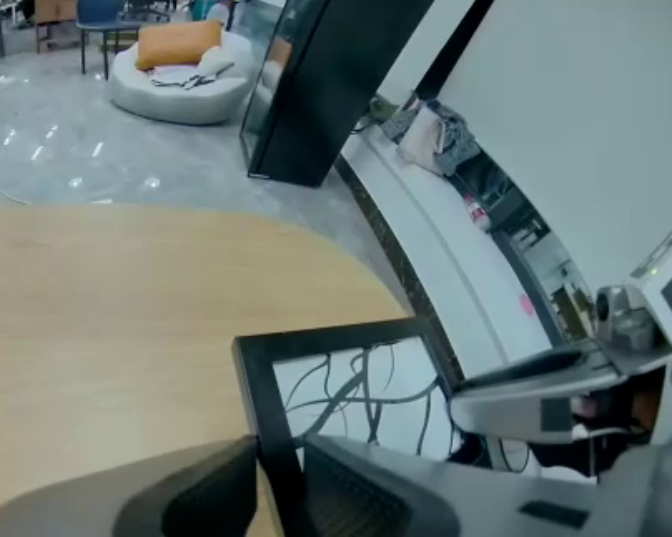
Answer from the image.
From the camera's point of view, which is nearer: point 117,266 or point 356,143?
Point 117,266
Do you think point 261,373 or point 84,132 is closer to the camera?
Point 261,373
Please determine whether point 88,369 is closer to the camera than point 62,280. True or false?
True
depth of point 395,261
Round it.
1.25 metres
